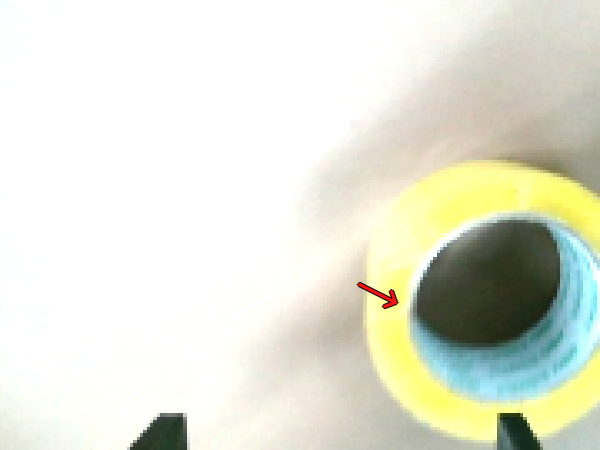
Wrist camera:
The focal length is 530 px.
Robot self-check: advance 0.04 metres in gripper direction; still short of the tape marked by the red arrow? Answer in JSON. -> {"estimate": false}
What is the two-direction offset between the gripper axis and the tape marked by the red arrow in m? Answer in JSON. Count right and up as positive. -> {"right_m": 0.017, "up_m": 0.034}
